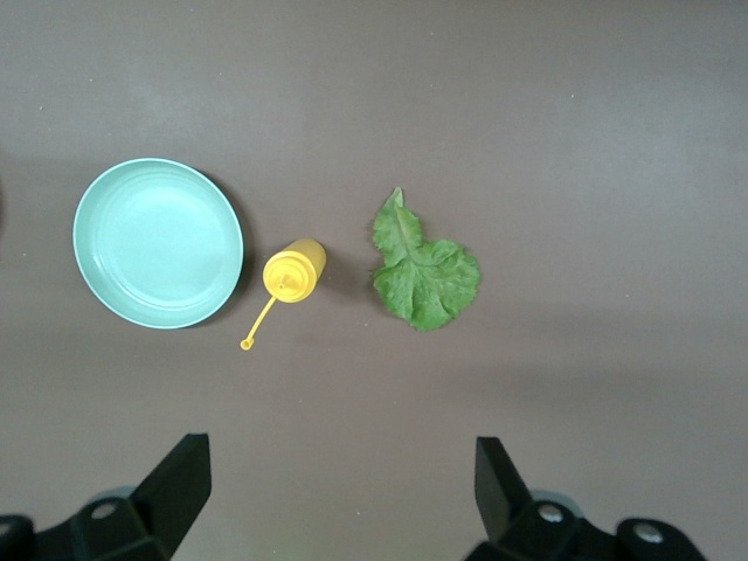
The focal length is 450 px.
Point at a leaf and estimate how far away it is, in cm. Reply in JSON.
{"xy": [423, 267], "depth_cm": 53.5}
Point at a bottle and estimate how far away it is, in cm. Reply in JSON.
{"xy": [293, 272], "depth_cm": 39.7}
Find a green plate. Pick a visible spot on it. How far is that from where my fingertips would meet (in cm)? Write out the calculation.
Where the fingertips would meet: pixel (347, 447), depth ~ 16.4 cm
Green plate: pixel (158, 244), depth ~ 54.0 cm
Forward = object depth - fingertip depth = 54.0 - 16.4 = 37.6 cm
Right of the fingertips ~ -25.2 cm
Down from the fingertips ~ -10.5 cm
Total distance = sqrt(forward**2 + right**2 + down**2) = sqrt(37.6**2 + (-25.2)**2 + (-10.5)**2) = 46.5 cm
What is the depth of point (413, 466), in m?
0.60
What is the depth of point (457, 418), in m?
0.58
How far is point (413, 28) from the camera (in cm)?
49.3
